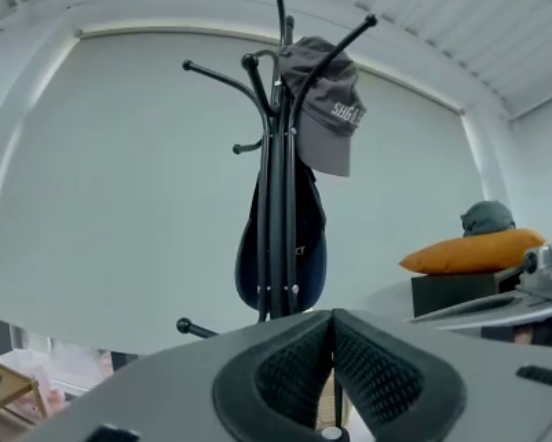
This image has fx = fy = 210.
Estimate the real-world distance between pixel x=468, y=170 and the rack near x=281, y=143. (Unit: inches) about 77.5 inches
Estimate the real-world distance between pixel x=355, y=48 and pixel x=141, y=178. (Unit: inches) about 62.0 inches
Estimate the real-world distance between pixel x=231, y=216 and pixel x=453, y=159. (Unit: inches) about 69.6 inches
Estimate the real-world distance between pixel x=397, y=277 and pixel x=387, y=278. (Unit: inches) about 2.7 inches
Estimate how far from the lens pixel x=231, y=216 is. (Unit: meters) about 0.904 meters
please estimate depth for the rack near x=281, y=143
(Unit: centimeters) about 32.0 centimeters
